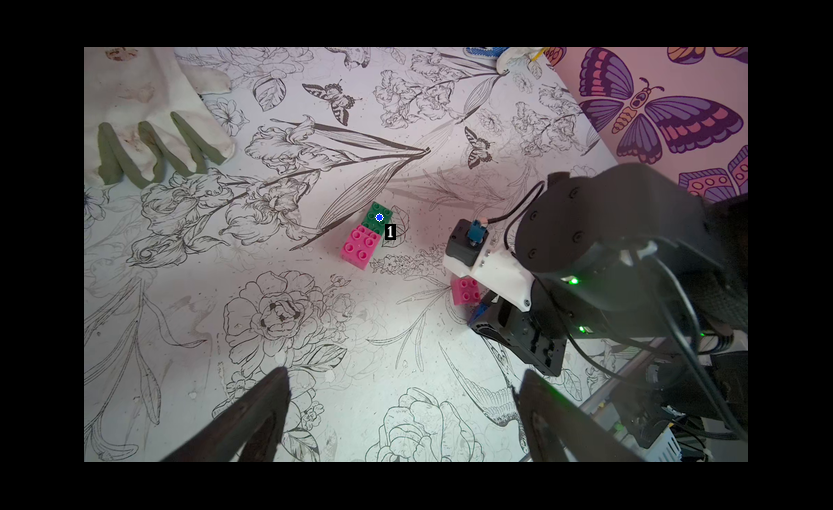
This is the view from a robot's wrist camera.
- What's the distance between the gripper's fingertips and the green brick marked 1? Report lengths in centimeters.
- 24.1 cm
